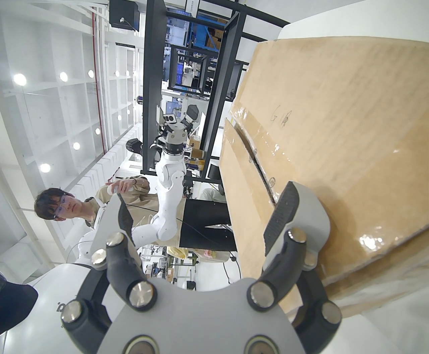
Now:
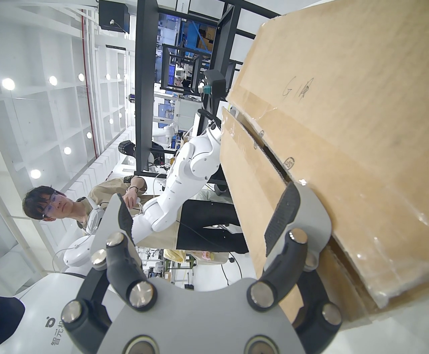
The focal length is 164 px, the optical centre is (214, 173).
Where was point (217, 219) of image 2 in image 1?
[219, 219]
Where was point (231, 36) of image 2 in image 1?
[237, 40]
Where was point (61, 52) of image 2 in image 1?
[72, 49]
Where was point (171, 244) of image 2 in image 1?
[174, 242]
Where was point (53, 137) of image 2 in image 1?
[63, 132]
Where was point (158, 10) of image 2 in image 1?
[167, 13]
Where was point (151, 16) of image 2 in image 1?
[159, 19]
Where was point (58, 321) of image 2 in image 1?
hidden
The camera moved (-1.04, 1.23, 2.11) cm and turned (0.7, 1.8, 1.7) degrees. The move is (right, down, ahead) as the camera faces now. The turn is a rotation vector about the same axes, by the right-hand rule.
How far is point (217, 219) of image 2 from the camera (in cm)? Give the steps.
Match in image 1: (219, 219)
Lens distortion: small
Corrected for the turn = (219, 219) rotated by (-0.7, -1.8, -1.7) degrees = (215, 221)
Disparity in x = 215 - 217 = -2 px, too small to triangulate
Depth ~ 97.3 cm
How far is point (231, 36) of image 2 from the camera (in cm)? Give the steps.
Match in image 1: (237, 40)
Lens distortion: too large to triangulate
Depth ~ 58.8 cm
